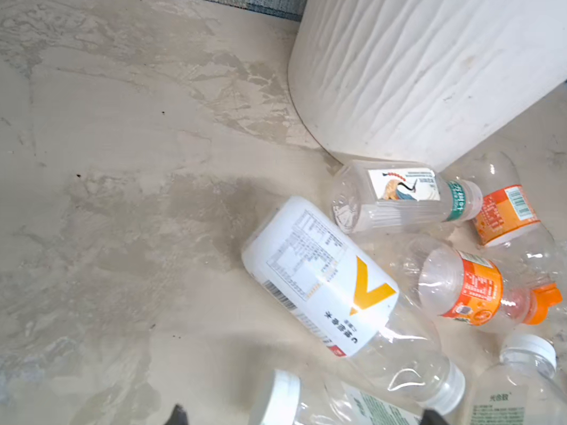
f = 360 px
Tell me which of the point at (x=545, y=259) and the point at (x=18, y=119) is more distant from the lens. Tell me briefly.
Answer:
The point at (x=545, y=259), it's more distant.
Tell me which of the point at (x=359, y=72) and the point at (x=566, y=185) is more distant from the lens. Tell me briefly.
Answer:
The point at (x=566, y=185), it's more distant.
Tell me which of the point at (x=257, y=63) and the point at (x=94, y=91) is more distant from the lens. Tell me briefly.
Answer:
The point at (x=257, y=63), it's more distant.
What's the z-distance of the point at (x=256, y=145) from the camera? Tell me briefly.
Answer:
34.4 cm, roughly.
